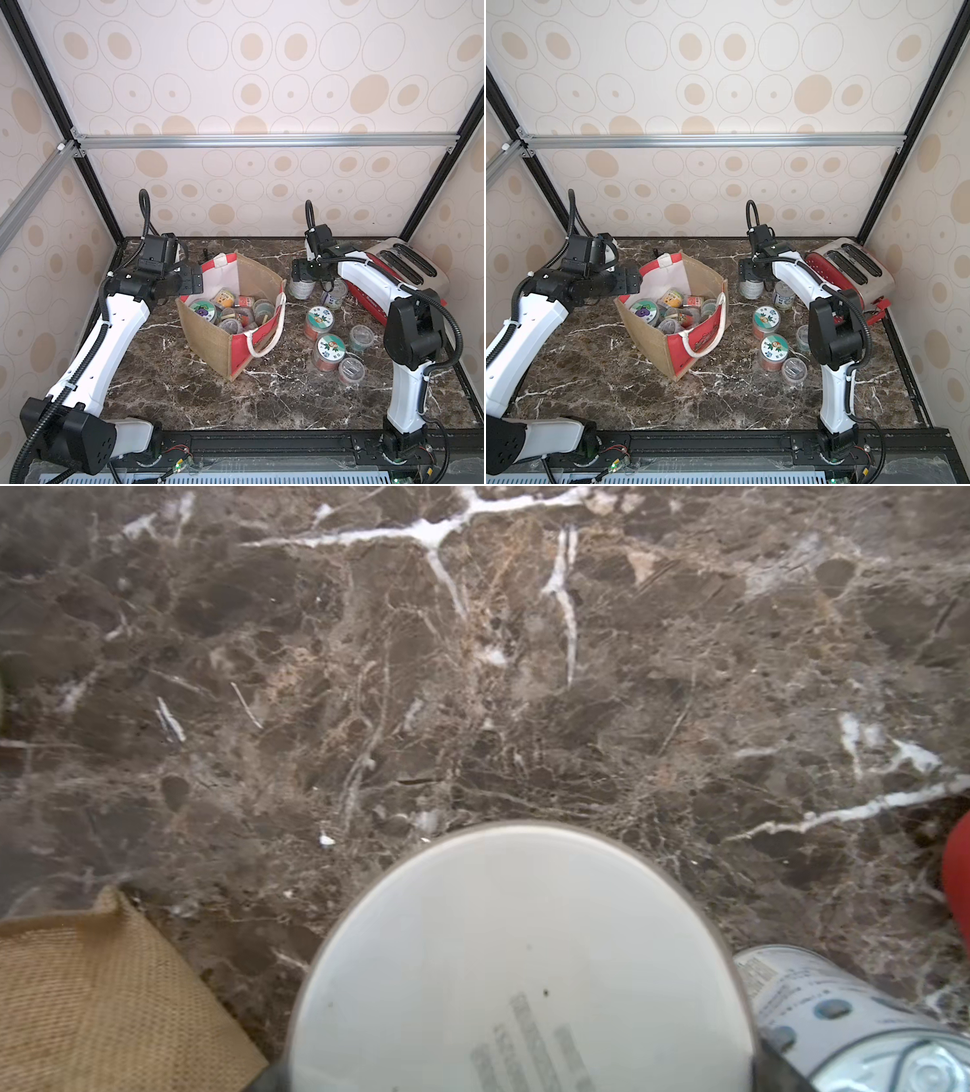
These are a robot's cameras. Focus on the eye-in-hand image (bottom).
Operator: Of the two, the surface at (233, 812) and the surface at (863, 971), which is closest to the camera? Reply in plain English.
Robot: Of the surface at (233, 812) and the surface at (863, 971), nearest the camera position is the surface at (863, 971).
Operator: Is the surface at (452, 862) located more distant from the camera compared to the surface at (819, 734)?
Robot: No.
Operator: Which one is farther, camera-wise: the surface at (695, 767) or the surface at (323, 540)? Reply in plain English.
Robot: Depth comparison of the surface at (695, 767) and the surface at (323, 540): the farther is the surface at (323, 540).
